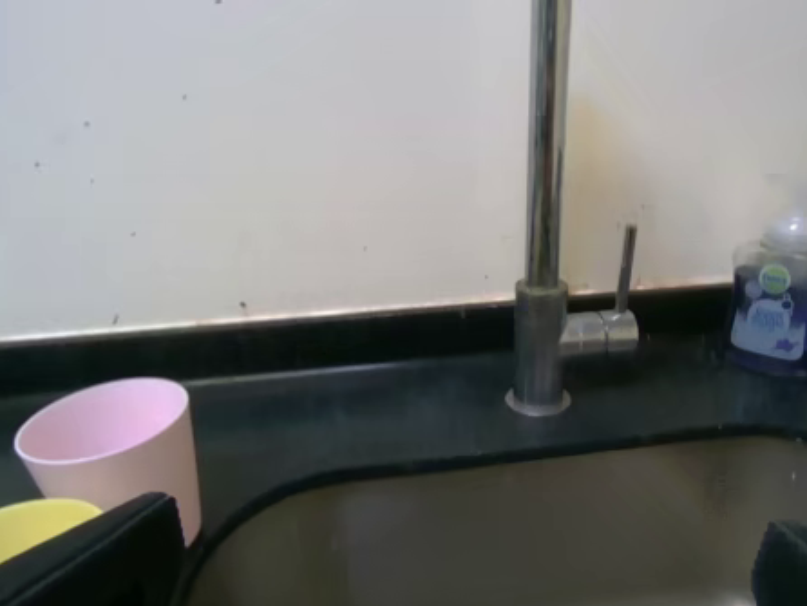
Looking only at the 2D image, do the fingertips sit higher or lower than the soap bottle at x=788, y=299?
Lower.
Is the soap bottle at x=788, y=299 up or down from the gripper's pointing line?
Down.
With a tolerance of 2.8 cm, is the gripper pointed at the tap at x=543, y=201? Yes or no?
No.
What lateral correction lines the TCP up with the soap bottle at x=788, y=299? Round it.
Right 24 cm.
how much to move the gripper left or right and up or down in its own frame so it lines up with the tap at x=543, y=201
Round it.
Right 4 cm; down 3 cm.
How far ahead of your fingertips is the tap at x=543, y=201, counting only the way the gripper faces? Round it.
29 cm.
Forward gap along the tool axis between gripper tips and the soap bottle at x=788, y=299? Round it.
35 cm.
